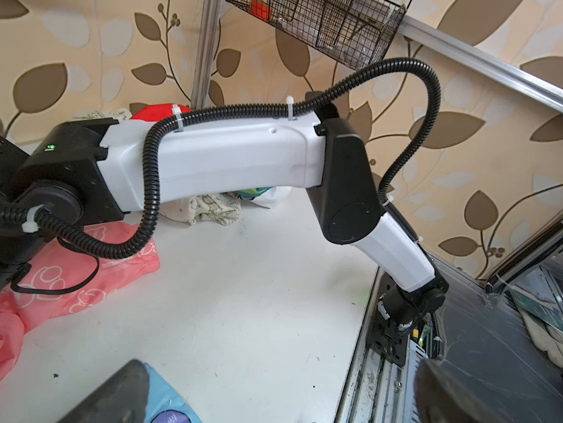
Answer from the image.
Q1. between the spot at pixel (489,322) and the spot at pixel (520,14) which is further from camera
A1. The spot at pixel (489,322).

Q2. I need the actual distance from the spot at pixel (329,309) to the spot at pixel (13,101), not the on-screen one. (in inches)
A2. ~26.5in.

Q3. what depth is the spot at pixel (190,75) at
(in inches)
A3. ~32.8in.

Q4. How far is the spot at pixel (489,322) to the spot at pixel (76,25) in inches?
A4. ~41.1in.

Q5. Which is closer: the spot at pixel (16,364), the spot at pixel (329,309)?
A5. The spot at pixel (16,364).

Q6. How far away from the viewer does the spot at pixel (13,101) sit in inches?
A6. ~19.5in.

